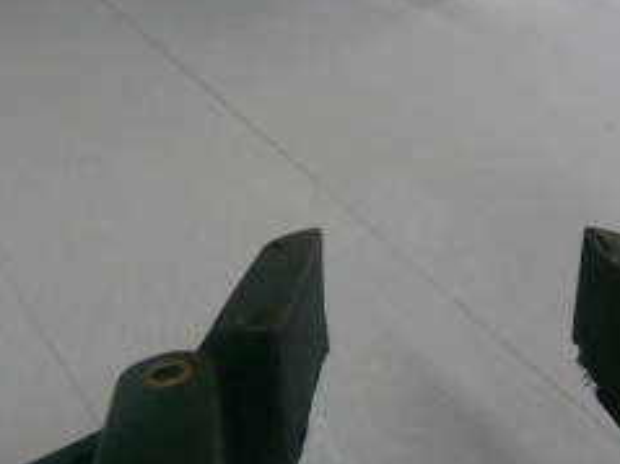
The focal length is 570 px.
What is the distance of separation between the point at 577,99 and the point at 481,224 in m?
0.075

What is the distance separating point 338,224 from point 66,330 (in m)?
0.084

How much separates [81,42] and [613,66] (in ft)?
0.740

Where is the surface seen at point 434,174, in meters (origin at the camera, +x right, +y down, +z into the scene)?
(0.043, -0.020, 0.190)

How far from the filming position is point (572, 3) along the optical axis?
9.60 inches

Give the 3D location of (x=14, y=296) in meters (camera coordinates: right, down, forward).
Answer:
(-0.086, 0.019, 0.181)

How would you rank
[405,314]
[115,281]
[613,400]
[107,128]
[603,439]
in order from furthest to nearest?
[107,128]
[115,281]
[405,314]
[603,439]
[613,400]

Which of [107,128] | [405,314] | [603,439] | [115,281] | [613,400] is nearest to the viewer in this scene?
[613,400]

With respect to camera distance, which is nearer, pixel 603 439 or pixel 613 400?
pixel 613 400

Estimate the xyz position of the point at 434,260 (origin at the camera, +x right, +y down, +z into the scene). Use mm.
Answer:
(38, 9, 169)

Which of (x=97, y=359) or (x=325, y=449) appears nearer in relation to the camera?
(x=325, y=449)

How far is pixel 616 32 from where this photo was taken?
228mm

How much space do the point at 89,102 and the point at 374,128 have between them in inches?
4.44

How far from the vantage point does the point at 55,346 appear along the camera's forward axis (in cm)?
16.9

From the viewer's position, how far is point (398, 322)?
0.519 ft

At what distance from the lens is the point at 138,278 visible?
18.0 centimetres

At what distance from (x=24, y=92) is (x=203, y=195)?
100mm

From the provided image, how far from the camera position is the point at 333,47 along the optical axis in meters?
0.241

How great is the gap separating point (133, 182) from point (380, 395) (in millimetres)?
114

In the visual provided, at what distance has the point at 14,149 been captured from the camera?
223mm

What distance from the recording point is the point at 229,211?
0.628 feet

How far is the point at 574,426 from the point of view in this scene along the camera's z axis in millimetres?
134

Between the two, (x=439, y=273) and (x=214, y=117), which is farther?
(x=214, y=117)
